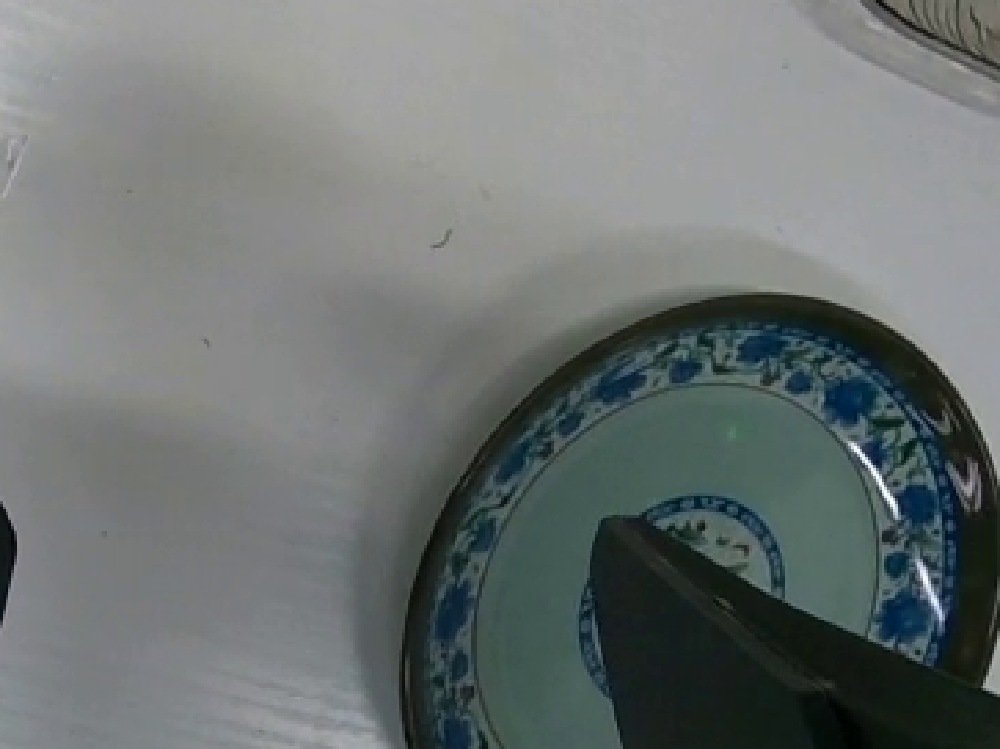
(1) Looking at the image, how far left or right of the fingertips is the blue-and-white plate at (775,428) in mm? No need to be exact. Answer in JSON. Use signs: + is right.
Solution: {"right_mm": 104}
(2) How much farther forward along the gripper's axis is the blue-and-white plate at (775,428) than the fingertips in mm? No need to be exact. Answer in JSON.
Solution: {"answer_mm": 70}
